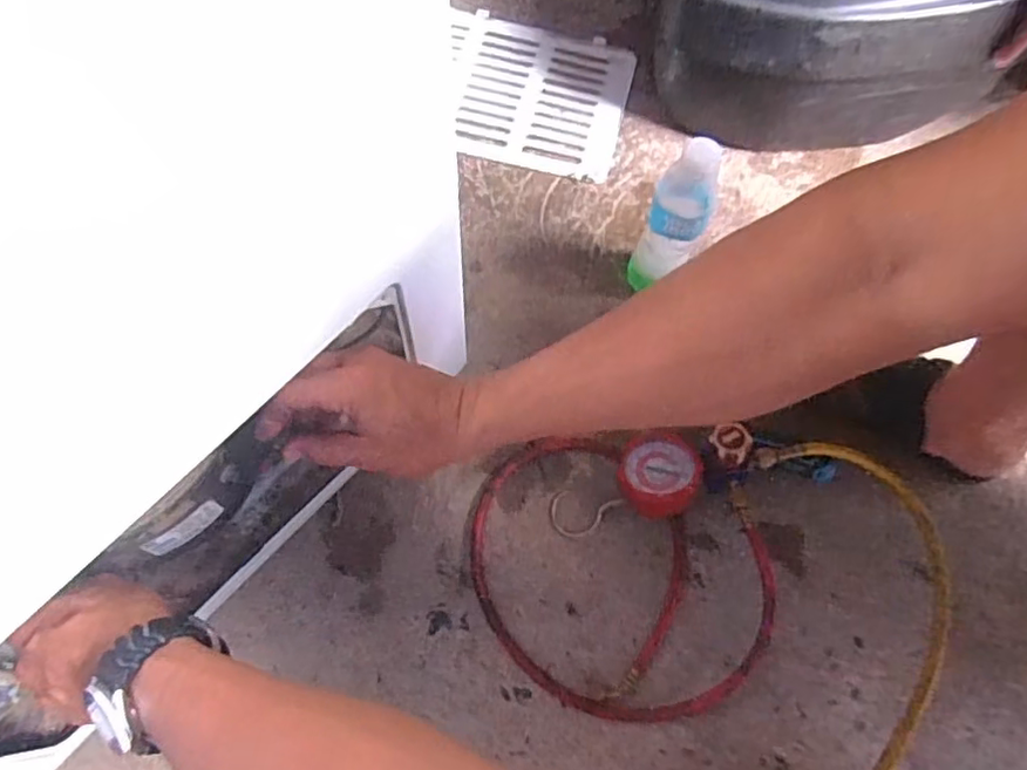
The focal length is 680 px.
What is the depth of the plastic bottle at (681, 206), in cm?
63.8
